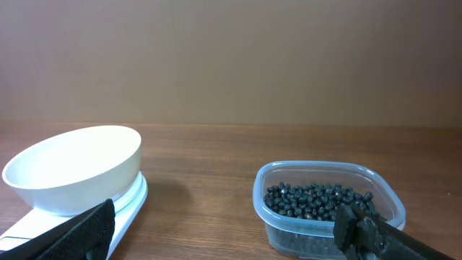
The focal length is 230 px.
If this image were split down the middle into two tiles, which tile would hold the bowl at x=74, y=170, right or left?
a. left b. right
a.

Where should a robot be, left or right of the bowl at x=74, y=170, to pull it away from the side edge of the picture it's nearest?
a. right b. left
a.

